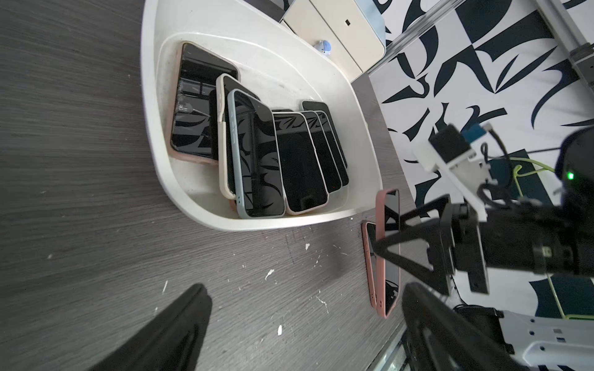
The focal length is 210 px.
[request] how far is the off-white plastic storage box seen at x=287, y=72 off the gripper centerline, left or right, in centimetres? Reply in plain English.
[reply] 2.7 cm to the left, more or less.
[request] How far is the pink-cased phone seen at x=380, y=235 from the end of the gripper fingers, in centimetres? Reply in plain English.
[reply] Looks like 17.8 cm.
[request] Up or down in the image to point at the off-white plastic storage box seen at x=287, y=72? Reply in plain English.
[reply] Nudge it up.
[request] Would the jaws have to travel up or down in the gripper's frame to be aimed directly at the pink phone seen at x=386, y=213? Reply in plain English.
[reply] To aim directly at the pink phone seen at x=386, y=213, the end effector must shift, in its own frame, down.
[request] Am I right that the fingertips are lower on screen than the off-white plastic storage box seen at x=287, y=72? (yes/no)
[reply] Yes.
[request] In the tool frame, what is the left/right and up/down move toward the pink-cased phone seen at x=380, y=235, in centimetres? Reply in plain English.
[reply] Move the gripper 9.3 cm to the right and 7.9 cm down.
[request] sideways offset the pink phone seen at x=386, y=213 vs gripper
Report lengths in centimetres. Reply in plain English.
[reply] 10.3 cm to the right, roughly.
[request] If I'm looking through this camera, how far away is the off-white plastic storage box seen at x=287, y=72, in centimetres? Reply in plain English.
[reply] Looks like 40.3 cm.
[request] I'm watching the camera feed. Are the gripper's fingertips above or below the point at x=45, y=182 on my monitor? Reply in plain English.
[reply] In the image, the gripper's fingertips are below the point at x=45, y=182.
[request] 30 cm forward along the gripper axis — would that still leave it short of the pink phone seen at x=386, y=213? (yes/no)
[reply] No.
